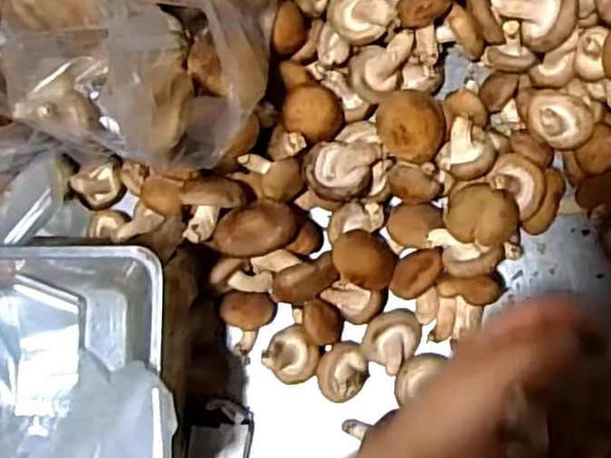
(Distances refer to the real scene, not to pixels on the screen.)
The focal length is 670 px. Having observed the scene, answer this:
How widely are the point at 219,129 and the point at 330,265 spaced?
0.415ft

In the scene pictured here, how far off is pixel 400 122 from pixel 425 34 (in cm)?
7.5

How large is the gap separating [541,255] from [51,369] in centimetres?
35.2

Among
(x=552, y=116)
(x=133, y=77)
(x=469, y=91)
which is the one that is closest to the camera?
(x=133, y=77)

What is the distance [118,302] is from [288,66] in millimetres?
213

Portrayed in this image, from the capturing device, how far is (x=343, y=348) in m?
0.505

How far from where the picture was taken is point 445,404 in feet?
1.146

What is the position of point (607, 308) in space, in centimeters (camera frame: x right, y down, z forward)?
(23.2, 6.0, 49.1)

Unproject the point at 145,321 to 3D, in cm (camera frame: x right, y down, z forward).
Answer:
(-9.5, 5.7, 42.9)

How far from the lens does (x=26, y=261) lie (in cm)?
45.1

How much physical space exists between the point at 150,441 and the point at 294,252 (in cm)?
16.7

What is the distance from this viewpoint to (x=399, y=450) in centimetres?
35.3

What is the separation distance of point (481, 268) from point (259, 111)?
20.4 cm

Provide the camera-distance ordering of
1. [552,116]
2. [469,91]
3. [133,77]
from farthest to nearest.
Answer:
[469,91] → [552,116] → [133,77]

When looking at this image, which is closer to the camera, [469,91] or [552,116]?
[552,116]

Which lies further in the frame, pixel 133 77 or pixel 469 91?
pixel 469 91

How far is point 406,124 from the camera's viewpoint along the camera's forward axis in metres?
0.462

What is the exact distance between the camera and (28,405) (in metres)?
0.452

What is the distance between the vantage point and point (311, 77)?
0.528 meters

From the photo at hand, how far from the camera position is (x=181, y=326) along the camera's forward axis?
47.8 centimetres

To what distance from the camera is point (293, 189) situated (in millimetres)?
507

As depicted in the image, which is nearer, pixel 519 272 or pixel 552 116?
pixel 552 116

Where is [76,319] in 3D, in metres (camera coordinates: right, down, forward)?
(-0.142, 0.057, 0.446)
